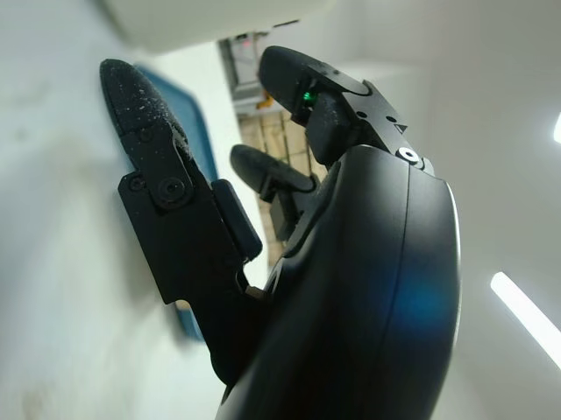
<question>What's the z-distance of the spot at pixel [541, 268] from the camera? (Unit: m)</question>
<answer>Somewhere near 2.333 m.</answer>
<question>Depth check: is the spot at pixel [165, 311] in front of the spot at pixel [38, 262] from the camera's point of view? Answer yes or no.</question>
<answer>No</answer>
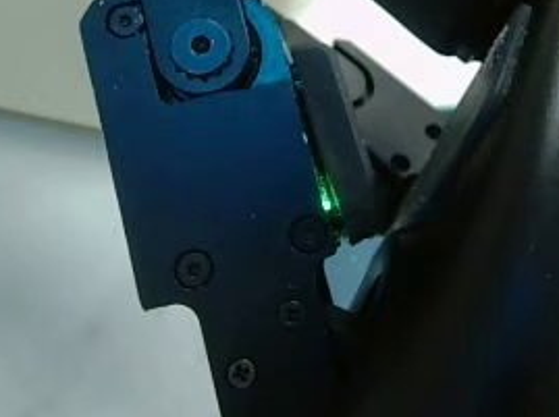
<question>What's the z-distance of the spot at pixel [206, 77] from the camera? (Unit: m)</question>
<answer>Somewhere near 0.069 m.</answer>
